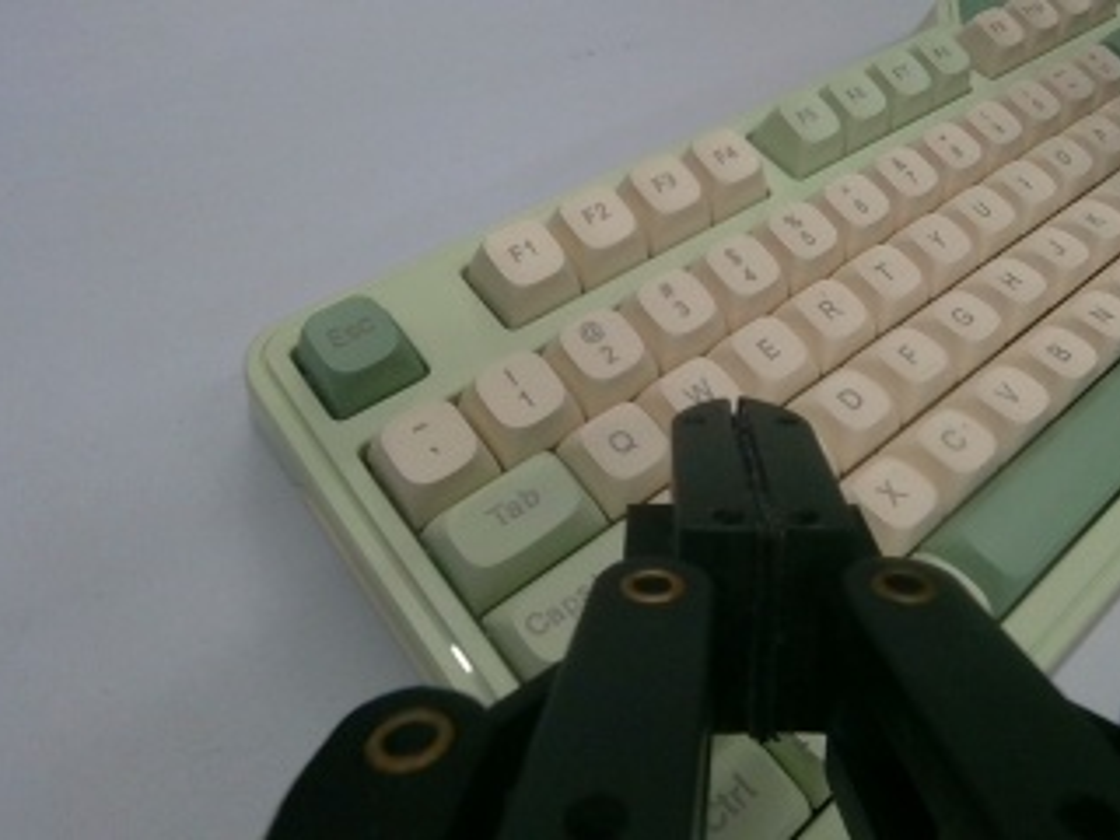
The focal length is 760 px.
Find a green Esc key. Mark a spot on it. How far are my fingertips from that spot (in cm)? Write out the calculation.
Where the fingertips would meet: pixel (719, 471), depth: about 11.4 cm
Green Esc key: pixel (358, 358), depth: about 13.8 cm
Ahead = object depth - fingertip depth = 13.8 - 11.4 = 2.4 cm
Right of the fingertips: about -6.3 cm
Down from the fingertips: about -1.9 cm
Straight-line distance = sqrt(ahead^2 + right^2 + down^2) = sqrt(2.4^2 + (-6.3)^2 + (-1.9)^2) = 7.0 cm
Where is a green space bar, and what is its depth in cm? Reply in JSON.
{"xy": [1013, 530], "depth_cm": 13.8}
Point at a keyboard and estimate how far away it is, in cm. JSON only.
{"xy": [978, 253], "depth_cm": 18.3}
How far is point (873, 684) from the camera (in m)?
0.062
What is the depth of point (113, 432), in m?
0.168
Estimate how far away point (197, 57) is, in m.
0.251
